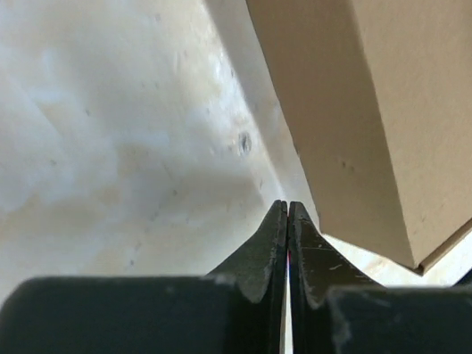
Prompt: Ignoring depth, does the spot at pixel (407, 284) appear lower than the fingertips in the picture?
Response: Yes.

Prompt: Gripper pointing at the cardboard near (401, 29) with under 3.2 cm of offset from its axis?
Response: No.

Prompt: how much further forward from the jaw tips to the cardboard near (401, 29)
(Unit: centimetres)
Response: Roughly 1.9 cm ahead of the tips.

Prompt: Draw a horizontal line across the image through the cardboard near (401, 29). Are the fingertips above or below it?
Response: In the image, the fingertips are below the cardboard near (401, 29).

